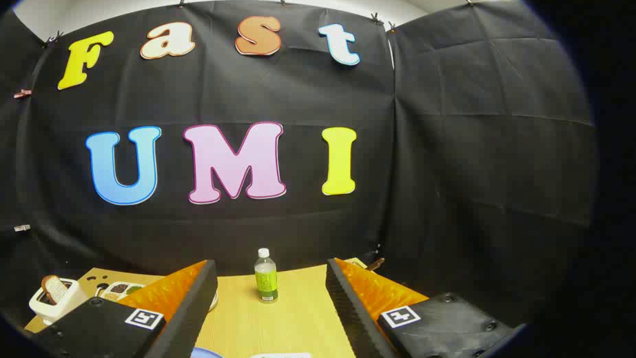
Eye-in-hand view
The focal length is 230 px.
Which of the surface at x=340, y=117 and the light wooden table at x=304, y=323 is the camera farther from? The surface at x=340, y=117.
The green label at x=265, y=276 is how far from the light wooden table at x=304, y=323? 19.3 centimetres.
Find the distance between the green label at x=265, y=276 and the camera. 55.3 centimetres.
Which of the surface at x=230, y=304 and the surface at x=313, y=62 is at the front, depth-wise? The surface at x=230, y=304.
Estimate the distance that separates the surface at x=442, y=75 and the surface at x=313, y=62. 58.2 centimetres.
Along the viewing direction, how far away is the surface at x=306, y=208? 88.7 centimetres.
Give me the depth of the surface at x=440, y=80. 80.3 centimetres.
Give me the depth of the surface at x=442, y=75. 79.2 centimetres.
